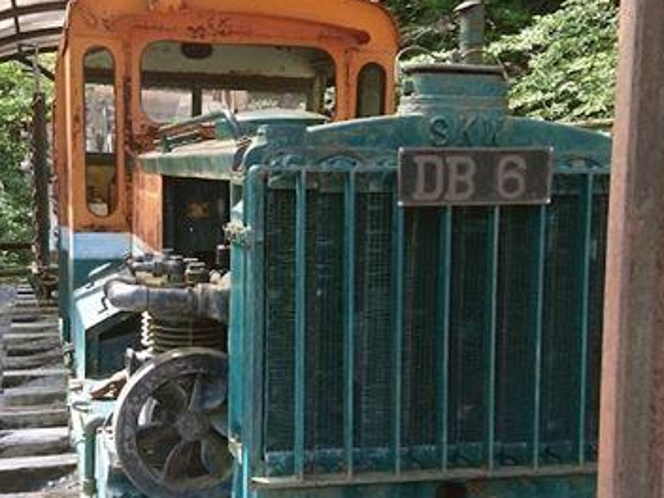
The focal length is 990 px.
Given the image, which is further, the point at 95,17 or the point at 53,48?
the point at 53,48

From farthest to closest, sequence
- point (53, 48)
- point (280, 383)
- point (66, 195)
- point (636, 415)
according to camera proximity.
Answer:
point (53, 48) → point (66, 195) → point (280, 383) → point (636, 415)

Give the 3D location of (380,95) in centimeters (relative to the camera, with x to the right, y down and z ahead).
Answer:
(25, -83, 542)

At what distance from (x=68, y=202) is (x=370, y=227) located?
3.73 m

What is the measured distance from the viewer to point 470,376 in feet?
9.00

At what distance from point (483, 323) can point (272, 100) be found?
3.00 metres

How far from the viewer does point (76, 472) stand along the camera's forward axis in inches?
205

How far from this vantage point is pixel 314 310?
2637mm

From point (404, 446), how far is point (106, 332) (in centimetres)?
224

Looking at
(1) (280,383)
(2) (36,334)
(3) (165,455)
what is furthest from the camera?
(2) (36,334)

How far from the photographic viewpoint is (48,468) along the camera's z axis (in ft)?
17.0

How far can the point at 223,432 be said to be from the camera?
318 centimetres

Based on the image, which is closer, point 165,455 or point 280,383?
point 280,383

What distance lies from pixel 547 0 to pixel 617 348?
15.2 m

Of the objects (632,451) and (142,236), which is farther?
(142,236)

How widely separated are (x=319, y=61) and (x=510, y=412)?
10.0ft

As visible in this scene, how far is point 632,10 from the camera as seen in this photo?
183 cm

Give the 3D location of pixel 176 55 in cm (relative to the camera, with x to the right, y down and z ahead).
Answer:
(-84, -103, 531)

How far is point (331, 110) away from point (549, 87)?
7.36 meters

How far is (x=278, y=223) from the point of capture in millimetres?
2589

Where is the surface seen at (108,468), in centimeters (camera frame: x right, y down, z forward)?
(-74, 72, 321)

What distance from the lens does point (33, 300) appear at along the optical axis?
11.6 m

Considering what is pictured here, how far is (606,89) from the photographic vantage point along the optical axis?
36.5 feet
